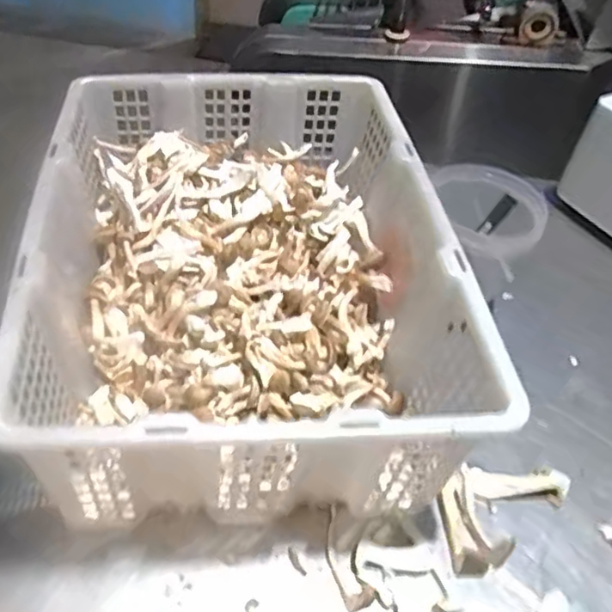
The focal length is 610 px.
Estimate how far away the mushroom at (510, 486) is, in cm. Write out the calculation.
Opposite edges: (464, 479), (570, 487)
True size ≈ 9.2 cm
Size in pixels = √((570 − 464)² + (487 − 479)²) = 106 px
Depth = focal length × true size ÷ size in pixels = 610 × 9.2 ÷ 106 = 52.9 cm
